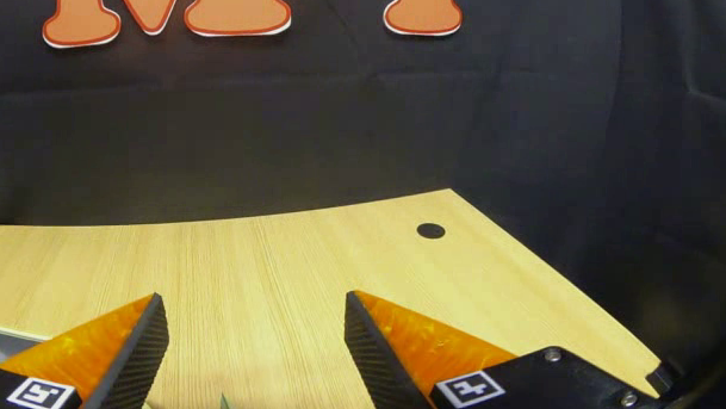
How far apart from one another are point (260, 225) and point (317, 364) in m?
0.35

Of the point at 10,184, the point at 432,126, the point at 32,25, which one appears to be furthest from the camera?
the point at 432,126

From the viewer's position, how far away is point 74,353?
87 millimetres

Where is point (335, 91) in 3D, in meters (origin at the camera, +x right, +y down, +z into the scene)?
(-0.041, -0.211, 0.612)

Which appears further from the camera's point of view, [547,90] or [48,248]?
[547,90]

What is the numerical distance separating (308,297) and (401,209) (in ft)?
1.09

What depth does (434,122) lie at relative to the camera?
0.74 metres

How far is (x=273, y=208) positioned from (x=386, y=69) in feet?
1.18

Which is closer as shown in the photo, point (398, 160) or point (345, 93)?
point (345, 93)

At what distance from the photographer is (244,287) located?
0.56 m

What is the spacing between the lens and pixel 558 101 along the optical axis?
30.29 inches

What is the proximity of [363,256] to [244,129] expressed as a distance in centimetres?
31.7

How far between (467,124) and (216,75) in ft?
1.72

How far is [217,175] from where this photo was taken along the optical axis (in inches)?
24.92

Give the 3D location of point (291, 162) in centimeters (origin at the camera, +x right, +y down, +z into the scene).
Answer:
(-12.7, -8.4, 67.5)

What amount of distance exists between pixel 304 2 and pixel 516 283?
61.5 cm

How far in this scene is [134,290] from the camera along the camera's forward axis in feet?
1.65

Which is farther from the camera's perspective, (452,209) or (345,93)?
(452,209)

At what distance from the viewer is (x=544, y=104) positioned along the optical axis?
2.575 ft

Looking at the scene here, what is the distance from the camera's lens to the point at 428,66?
0.65 m

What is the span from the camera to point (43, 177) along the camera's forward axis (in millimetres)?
498

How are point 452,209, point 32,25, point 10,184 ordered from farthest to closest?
point 452,209 > point 10,184 > point 32,25

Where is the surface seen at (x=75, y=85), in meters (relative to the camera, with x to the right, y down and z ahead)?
(-0.418, -0.189, 0.424)
